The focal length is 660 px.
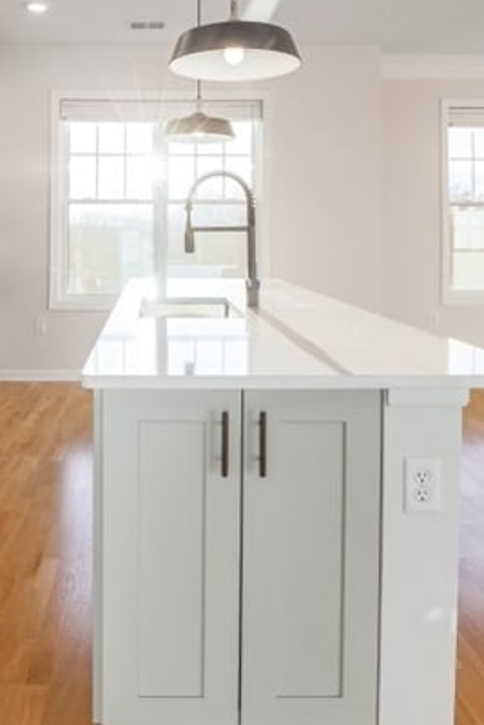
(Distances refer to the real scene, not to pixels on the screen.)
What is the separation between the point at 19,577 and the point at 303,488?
1.34 meters

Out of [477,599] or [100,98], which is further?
[100,98]

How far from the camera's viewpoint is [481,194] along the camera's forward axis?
6012 mm

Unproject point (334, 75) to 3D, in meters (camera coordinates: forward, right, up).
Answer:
(5.16, 0.76, 2.34)

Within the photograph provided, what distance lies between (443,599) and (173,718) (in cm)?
64

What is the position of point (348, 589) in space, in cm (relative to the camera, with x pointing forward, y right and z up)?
(156, 22, -46)

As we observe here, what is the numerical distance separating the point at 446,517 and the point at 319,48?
456 cm

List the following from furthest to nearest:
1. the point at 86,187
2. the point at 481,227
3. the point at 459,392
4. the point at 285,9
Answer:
the point at 481,227
the point at 86,187
the point at 285,9
the point at 459,392

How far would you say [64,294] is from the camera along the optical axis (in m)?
5.17

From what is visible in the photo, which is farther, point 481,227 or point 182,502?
point 481,227

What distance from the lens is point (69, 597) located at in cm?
228

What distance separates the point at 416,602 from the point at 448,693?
21cm

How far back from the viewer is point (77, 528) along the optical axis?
2.76 m

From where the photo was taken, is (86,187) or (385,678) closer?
(385,678)

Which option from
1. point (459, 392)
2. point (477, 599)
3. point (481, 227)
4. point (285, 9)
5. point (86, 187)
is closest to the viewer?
point (459, 392)

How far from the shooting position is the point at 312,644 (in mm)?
1588

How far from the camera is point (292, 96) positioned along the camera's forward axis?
515cm

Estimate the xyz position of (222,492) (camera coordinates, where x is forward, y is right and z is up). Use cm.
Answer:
(149, -5, -26)

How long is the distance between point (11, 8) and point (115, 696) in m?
4.04

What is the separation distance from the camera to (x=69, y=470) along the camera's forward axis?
133 inches

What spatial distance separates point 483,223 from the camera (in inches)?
239

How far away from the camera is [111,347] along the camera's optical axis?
1.62m

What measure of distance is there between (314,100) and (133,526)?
4527 mm
